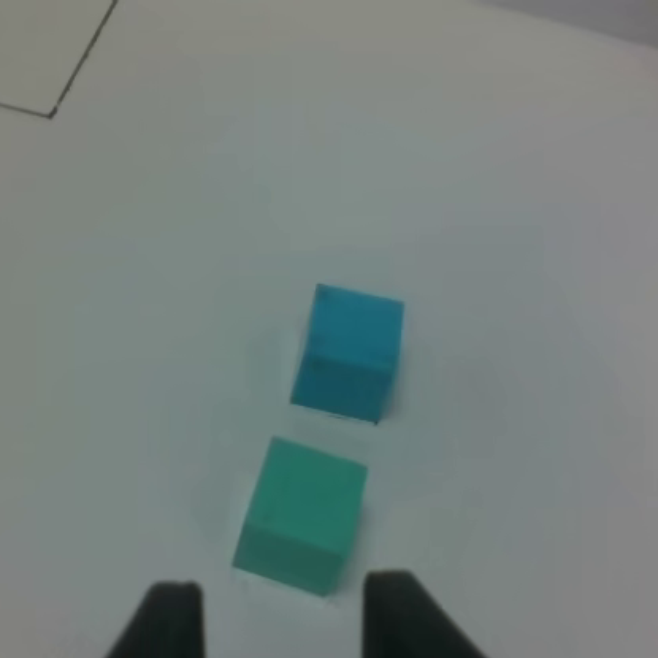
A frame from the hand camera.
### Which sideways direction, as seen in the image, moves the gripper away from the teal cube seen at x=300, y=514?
Left.

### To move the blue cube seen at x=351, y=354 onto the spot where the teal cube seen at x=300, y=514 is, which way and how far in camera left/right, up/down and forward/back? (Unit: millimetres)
25 millimetres left, 62 millimetres down, 47 millimetres back.

